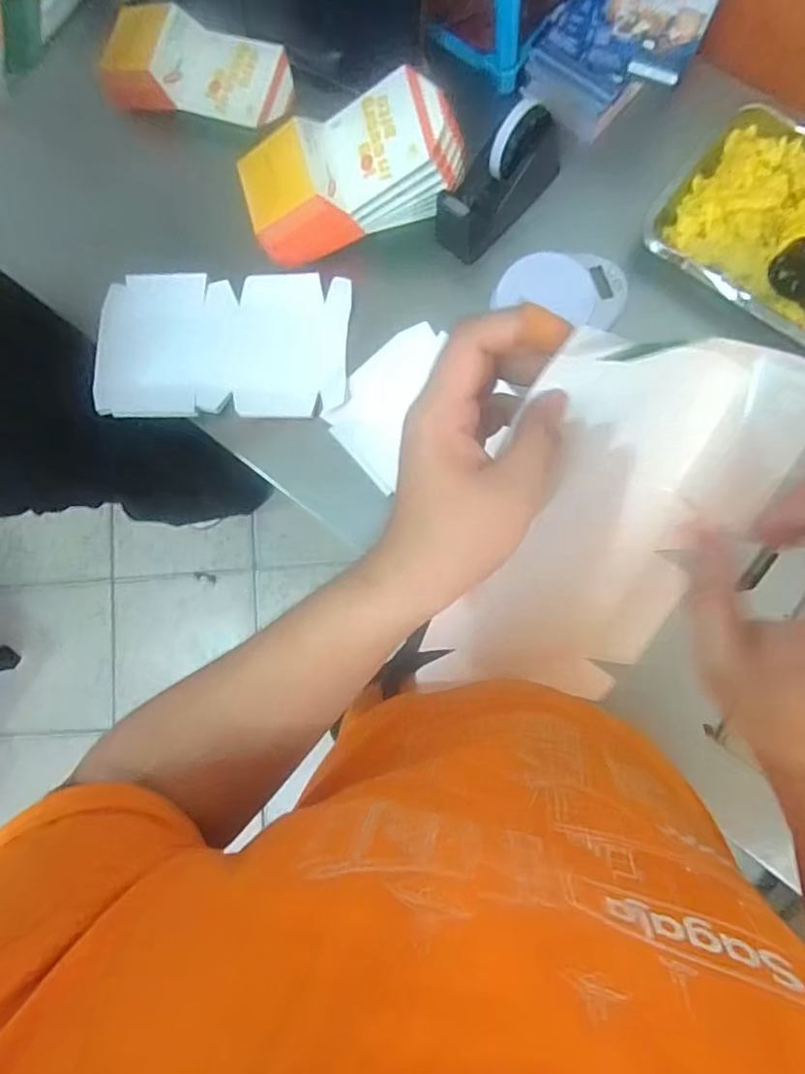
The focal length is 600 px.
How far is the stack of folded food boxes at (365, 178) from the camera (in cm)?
66.8
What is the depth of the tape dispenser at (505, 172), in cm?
66.6
